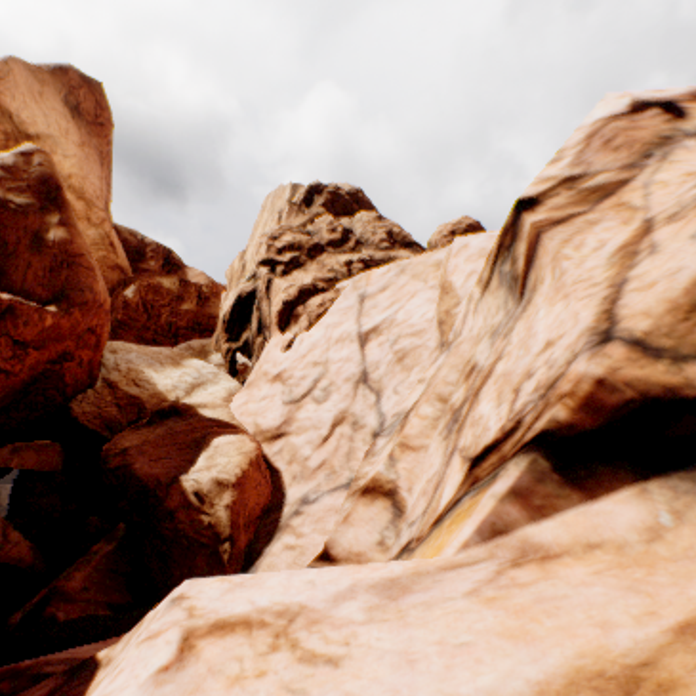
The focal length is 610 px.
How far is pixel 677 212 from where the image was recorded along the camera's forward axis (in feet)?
22.4

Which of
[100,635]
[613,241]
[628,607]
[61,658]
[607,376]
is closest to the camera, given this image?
[628,607]

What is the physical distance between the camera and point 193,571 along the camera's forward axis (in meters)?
19.9

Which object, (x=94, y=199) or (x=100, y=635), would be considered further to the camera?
(x=94, y=199)

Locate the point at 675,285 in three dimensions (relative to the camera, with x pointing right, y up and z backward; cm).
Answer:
(264, 45, -570)

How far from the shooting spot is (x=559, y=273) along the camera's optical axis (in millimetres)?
7312

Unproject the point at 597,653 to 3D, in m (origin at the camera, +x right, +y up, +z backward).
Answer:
(1.54, -1.91, -3.82)

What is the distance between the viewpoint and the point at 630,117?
9679mm

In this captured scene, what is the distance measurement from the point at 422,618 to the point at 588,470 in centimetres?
188

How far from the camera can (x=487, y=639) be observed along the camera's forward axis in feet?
13.5

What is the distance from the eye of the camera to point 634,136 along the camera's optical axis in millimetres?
8968

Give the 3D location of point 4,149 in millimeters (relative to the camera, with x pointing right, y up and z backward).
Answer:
(-19783, 11327, -34734)

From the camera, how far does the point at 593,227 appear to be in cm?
757

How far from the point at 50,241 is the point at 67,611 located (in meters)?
13.7

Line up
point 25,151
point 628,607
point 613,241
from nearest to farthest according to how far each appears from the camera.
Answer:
1. point 628,607
2. point 613,241
3. point 25,151

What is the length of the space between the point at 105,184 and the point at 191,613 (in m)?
43.0

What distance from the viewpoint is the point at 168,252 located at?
60.8 meters

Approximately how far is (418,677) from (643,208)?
18.8 feet

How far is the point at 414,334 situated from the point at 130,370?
1496 cm

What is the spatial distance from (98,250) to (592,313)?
38.2m

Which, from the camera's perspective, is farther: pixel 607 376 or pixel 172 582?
pixel 172 582

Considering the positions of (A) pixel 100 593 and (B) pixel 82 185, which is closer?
(A) pixel 100 593

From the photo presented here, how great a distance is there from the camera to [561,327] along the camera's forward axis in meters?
6.42
